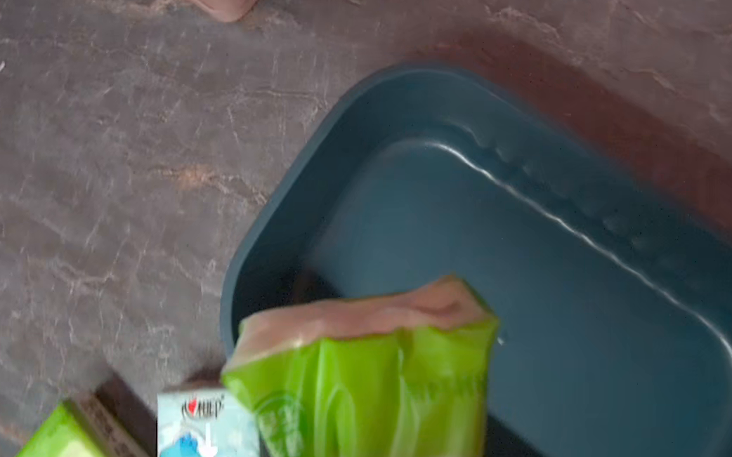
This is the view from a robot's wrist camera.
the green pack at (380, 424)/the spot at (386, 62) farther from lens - The spot at (386, 62).
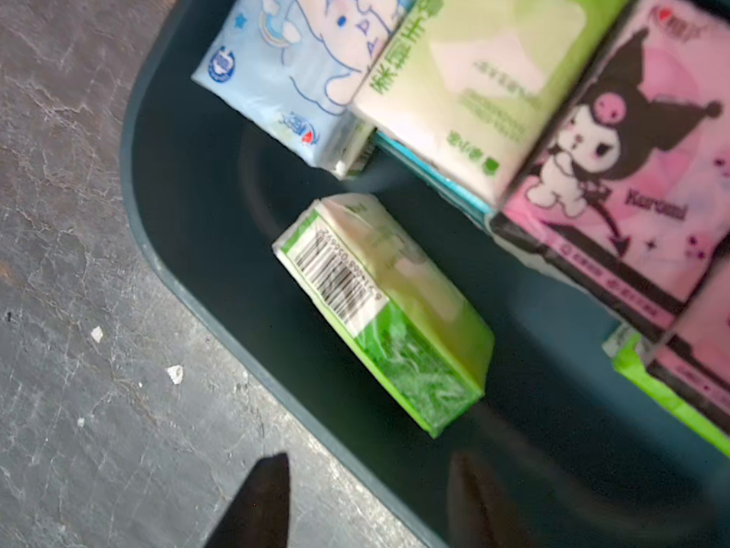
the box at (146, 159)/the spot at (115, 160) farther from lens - The spot at (115, 160).
